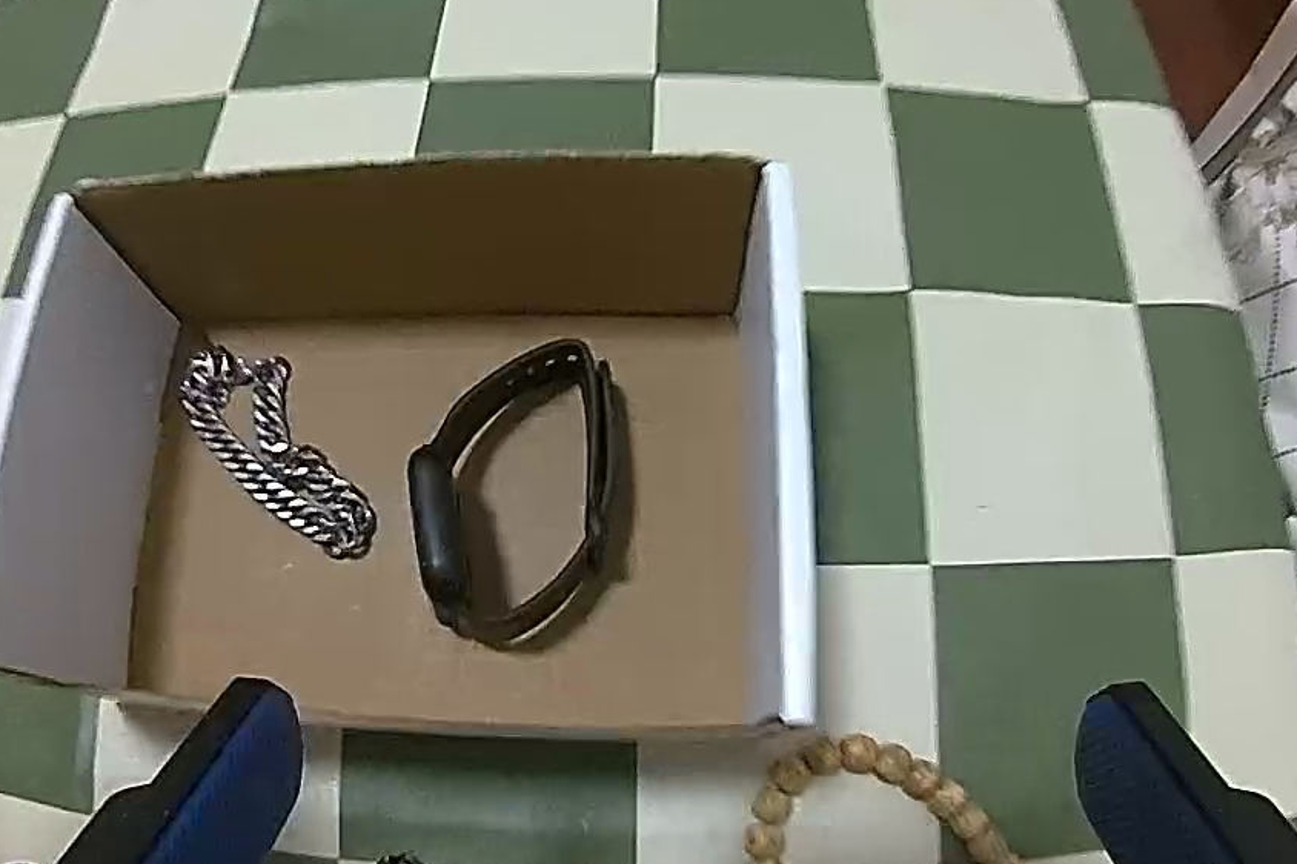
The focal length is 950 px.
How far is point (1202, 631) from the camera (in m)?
0.237
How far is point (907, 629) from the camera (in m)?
0.236
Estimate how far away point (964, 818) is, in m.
0.213
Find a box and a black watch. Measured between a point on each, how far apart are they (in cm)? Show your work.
Box: pixel (125, 564), depth ~ 22.5 cm
Black watch: pixel (560, 363), depth ~ 24.7 cm
Gap across the image ~ 13.2 cm
Depth gap = 24.7 - 22.5 = 2.2 cm
Total distance = sqrt(gap across the image**2 + depth gap**2) = sqrt(13.2**2 + 2.2**2) = 13.4 cm
